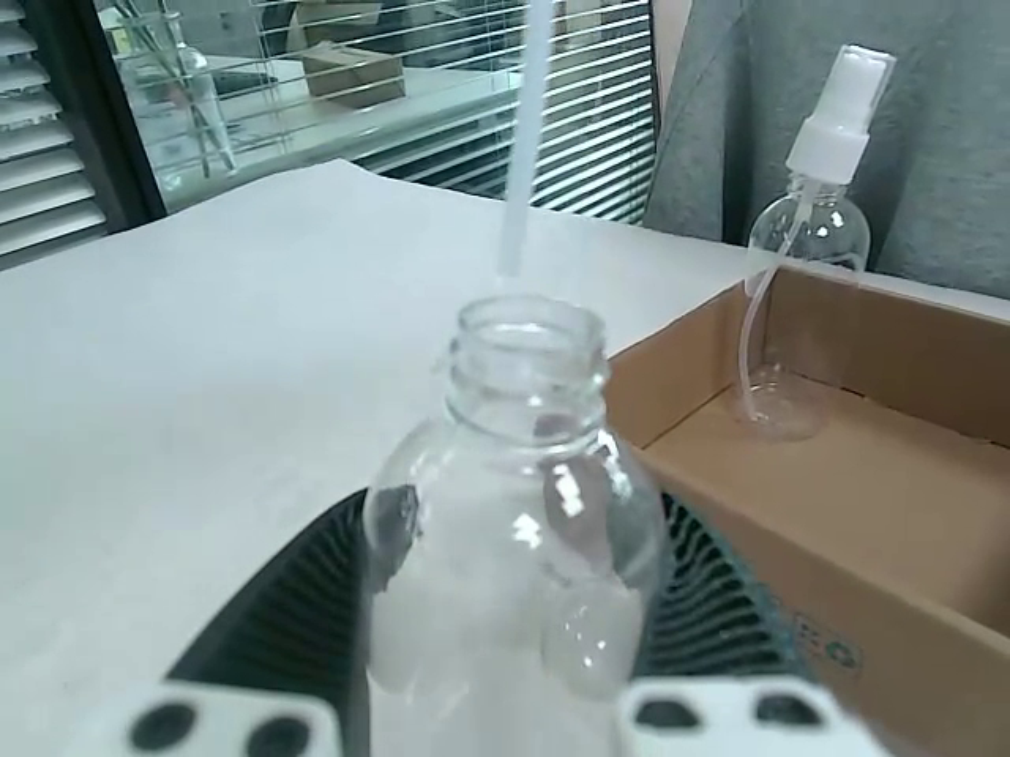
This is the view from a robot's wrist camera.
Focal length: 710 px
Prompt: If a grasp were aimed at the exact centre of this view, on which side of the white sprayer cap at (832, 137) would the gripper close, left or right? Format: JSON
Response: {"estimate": "left"}

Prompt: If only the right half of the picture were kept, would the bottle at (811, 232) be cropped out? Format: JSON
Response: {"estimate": "no"}

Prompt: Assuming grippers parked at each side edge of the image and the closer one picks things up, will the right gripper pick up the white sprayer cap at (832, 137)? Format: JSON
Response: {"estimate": "yes"}

